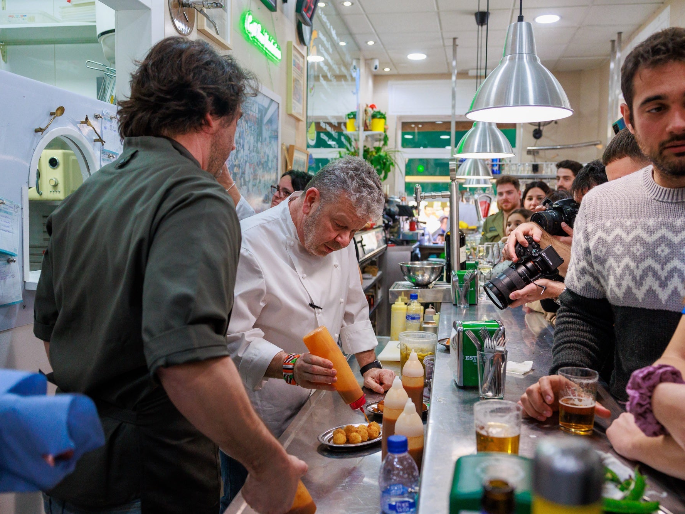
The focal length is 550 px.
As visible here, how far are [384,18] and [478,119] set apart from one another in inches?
191

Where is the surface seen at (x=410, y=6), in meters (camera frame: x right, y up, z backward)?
(0.83, 3.03, -6.67)

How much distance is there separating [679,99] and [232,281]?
3.77ft

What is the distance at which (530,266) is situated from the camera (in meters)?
1.97

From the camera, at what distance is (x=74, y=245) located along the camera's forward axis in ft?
4.12

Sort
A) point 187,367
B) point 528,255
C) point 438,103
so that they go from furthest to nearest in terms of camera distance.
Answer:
point 438,103
point 528,255
point 187,367

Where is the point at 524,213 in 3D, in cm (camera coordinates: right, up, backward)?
(163, 39, -489)

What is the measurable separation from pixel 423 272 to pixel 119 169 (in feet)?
7.62

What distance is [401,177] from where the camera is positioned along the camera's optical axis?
35.6 ft

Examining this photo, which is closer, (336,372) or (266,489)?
(266,489)

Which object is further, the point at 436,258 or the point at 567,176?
the point at 436,258

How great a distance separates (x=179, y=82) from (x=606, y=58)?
30.0ft

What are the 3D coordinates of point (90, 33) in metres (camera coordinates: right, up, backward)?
(-1.57, 1.39, -3.51)

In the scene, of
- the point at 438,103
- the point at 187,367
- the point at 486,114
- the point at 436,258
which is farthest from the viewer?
the point at 438,103

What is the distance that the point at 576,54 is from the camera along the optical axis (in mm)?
8549

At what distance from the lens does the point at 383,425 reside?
1.39 m

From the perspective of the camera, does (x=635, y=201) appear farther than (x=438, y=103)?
No

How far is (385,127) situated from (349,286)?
7.11 m

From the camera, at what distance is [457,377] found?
5.16 ft

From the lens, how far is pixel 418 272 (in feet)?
11.1

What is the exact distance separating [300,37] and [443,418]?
501 cm

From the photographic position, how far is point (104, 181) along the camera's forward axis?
1315 mm

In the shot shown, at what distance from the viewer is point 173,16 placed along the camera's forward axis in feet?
10.2
